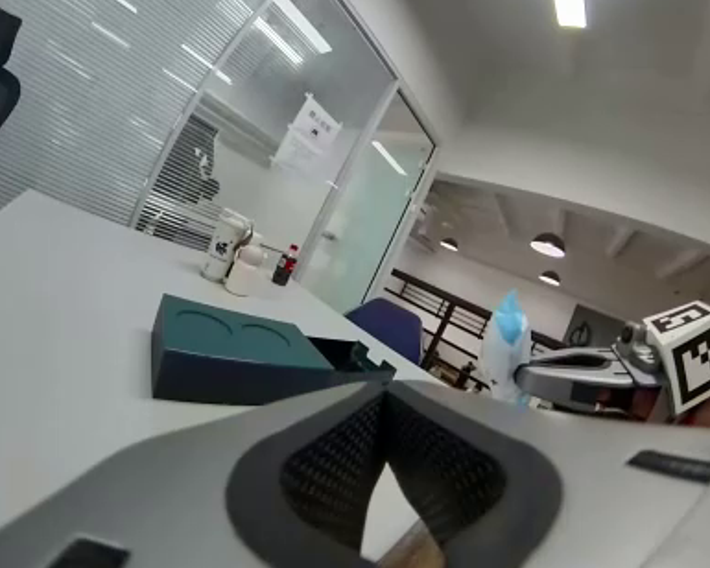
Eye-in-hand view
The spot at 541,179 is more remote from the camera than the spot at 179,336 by 6 feet.
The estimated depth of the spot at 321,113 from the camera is 5 feet.
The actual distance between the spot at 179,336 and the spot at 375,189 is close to 7 feet.
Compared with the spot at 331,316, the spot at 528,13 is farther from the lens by 2 feet.
